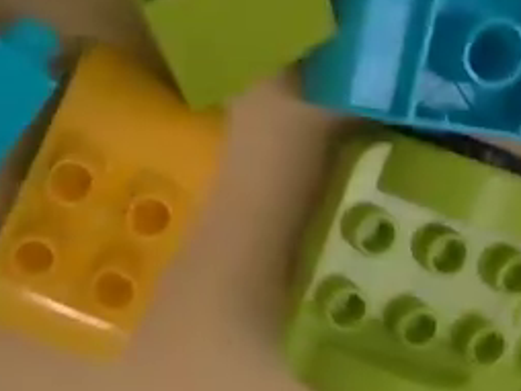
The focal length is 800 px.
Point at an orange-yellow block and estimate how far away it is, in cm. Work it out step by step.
Position in the image: (119, 179)
Edge pixels: (44, 341), (163, 84)
Span in pixels = sqrt((163 - 44)**2 + (341 - 84)**2) = 283 px
Actual span ~ 5.6 cm
Distance = focal length * actual span / span in pixels = 800 * 5.6 / 283 = 15.8 cm
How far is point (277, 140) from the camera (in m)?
0.175
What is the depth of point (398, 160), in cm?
15.8
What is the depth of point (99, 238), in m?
0.154
